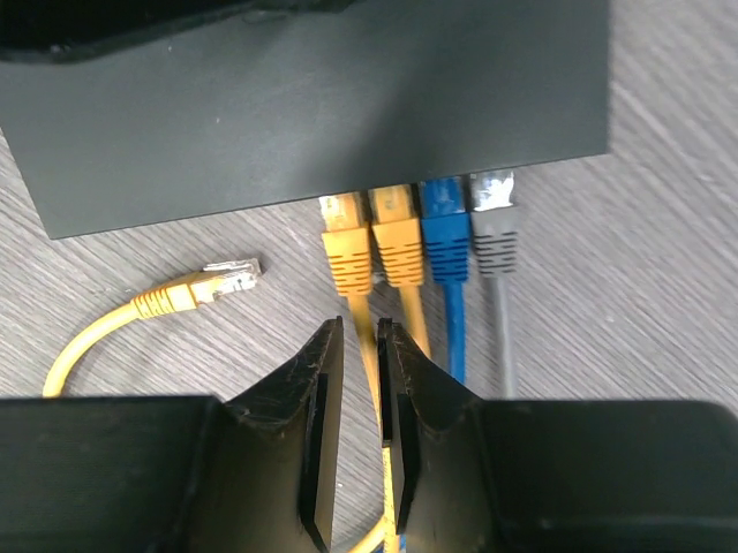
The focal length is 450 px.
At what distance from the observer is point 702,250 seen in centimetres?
14.4

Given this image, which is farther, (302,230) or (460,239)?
(302,230)

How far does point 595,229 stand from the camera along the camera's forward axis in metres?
0.14

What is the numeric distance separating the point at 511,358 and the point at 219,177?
11.4cm

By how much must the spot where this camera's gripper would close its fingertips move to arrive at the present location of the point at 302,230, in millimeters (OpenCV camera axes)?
(-20, -33, 2)

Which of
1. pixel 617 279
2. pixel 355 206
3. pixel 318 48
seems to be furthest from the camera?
pixel 617 279

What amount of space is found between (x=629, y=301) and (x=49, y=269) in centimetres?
20.6

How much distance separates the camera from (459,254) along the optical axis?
13.3 cm

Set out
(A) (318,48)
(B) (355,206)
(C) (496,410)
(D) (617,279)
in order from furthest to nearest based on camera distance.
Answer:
1. (D) (617,279)
2. (B) (355,206)
3. (A) (318,48)
4. (C) (496,410)

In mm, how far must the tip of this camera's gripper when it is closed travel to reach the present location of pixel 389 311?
15

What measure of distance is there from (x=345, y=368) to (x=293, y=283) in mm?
38

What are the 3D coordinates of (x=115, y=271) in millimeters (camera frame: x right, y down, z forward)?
(-92, -2, 162)

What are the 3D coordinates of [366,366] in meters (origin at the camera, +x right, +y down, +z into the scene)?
(-0.002, 0.032, 0.158)

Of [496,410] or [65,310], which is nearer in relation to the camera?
[496,410]

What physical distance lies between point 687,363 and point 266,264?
15.3cm

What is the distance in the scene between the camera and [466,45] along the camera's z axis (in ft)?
0.34

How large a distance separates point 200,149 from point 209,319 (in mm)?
71

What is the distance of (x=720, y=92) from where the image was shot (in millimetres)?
127

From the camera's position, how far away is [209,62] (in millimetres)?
110

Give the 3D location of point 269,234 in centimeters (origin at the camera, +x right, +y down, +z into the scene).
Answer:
(-3.4, -1.4, 15.2)

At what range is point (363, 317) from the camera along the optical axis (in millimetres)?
147

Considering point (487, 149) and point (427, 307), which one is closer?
point (487, 149)

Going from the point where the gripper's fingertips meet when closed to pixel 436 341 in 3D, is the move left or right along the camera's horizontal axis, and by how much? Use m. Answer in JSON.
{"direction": "right", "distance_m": 0.026}

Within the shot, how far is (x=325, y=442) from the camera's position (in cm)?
9.6

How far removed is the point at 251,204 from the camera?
12.3 cm

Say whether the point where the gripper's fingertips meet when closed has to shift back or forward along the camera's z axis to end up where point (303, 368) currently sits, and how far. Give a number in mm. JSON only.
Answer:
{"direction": "back", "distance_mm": 50}
